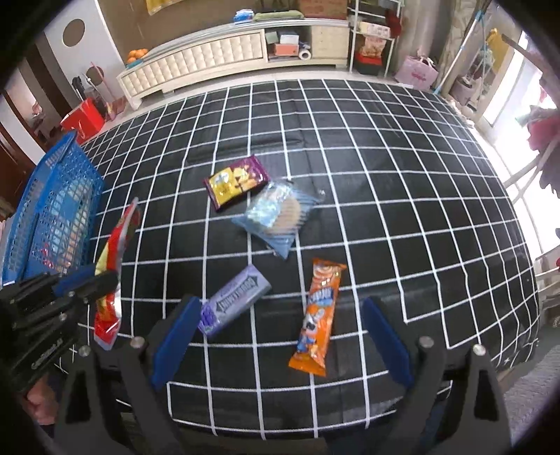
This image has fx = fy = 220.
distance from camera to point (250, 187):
24.7 cm.
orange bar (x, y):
(317, 315)
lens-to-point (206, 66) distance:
109.1 cm.
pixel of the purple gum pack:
(235, 303)
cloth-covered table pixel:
(403, 175)
